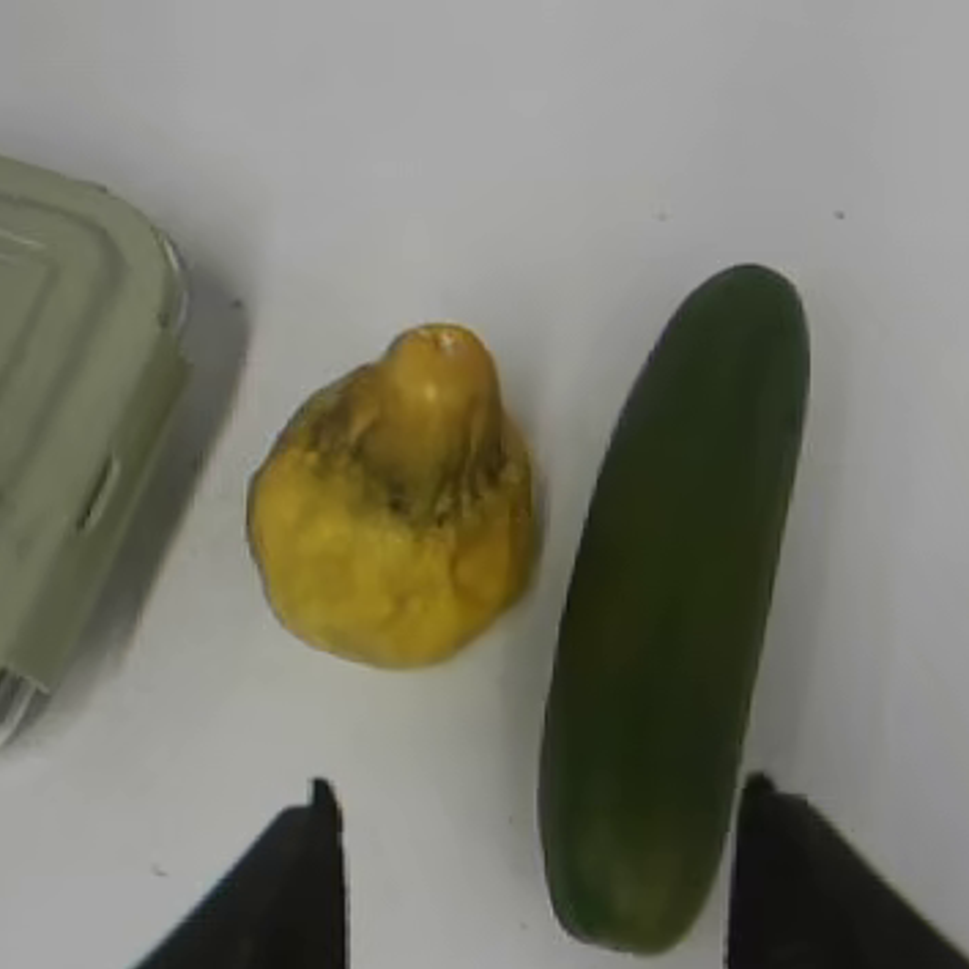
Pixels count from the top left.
**Question:** How far past the fingertips, in the pointing direction, is the cucumber? [centimetres] Number only.
**Answer:** 19.2

**Question:** am I lined up on the cucumber to within 3.6cm
(yes/no)
**Answer:** no

